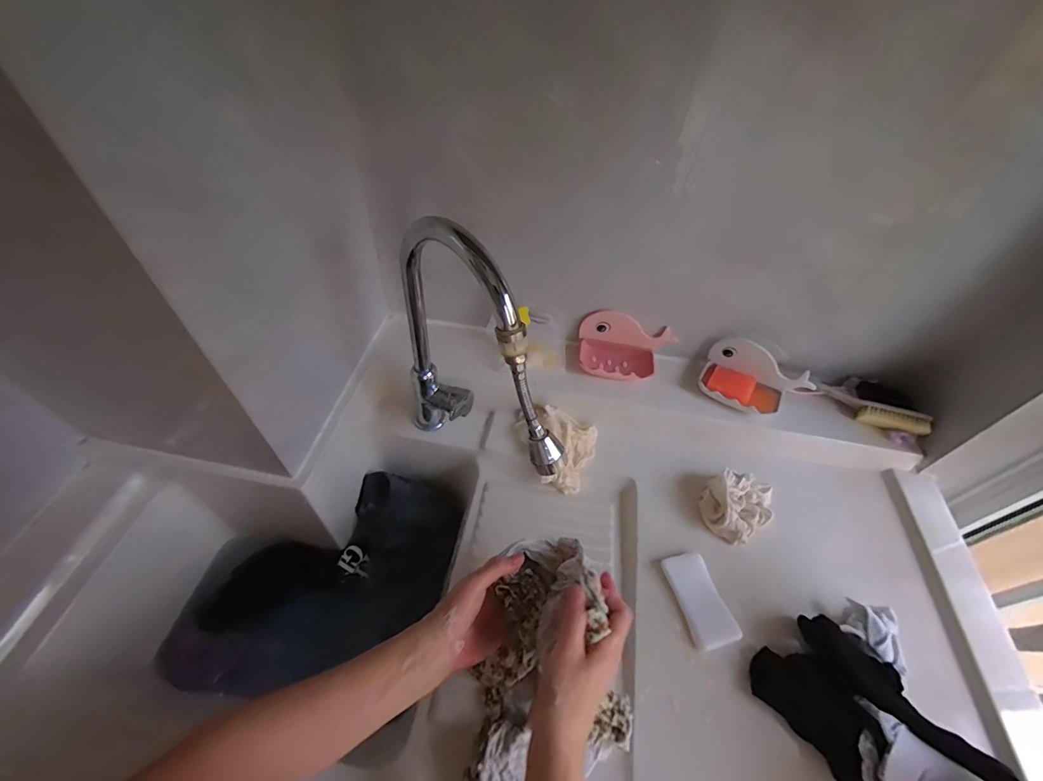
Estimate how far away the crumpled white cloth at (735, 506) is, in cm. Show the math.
Opposite edges: (733, 470), (733, 544)
True span ~ 10.7 cm
Apparent span = 544 - 470 = 74 px
Focal length ~ 440 px
Depth = focal length * true span / apparent span = 440 * 10.7 / 74 = 63.6 cm
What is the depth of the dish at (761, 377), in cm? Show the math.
Opposite edges: (714, 343), (817, 394)
True span ~ 18.0 cm
Apparent span = sqrt((817 - 714)**2 + (394 - 343)**2) = 115 px
Depth = focal length * true span / apparent span = 440 * 18.0 / 115 = 68.9 cm
